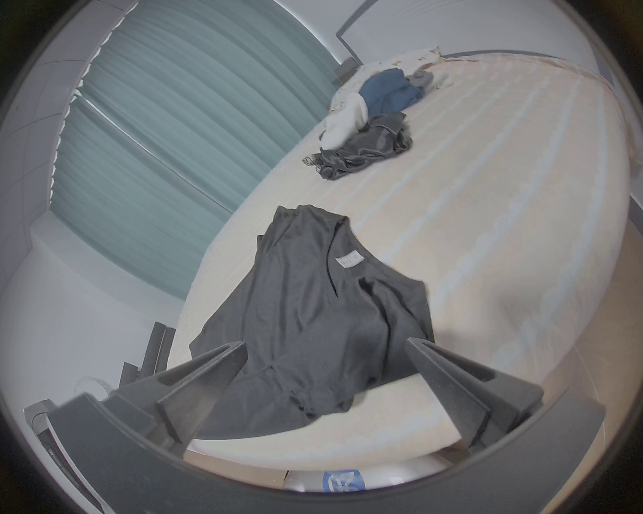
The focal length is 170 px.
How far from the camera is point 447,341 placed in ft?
0.372

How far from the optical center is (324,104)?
4.034ft

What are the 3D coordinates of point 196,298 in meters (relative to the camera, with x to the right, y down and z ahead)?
(-0.654, 0.217, 0.778)

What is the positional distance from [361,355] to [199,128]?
5.971 feet

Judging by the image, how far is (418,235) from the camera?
0.182m

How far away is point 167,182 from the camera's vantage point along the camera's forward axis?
1.218 m

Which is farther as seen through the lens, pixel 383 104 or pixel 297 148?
pixel 297 148

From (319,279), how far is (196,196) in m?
1.770

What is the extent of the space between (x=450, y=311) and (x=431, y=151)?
0.252 m

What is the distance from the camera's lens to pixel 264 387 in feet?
0.680

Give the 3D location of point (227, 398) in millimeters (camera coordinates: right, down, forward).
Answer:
(-171, 260, 239)

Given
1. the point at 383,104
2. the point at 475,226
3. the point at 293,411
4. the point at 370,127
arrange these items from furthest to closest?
the point at 383,104, the point at 370,127, the point at 293,411, the point at 475,226

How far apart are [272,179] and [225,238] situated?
0.450m

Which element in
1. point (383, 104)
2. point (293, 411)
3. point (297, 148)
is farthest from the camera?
point (297, 148)

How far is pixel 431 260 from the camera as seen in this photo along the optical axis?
0.158m

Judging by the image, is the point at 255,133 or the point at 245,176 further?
the point at 245,176

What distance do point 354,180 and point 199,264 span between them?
220.9 cm

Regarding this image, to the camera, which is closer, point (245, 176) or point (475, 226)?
point (475, 226)

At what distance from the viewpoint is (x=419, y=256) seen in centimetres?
16.9

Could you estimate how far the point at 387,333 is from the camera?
0.475ft

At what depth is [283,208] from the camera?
45.3 cm

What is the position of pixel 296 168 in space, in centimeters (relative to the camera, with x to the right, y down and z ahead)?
(-10.6, -37.7, 69.2)

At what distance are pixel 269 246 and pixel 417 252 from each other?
1.092 ft
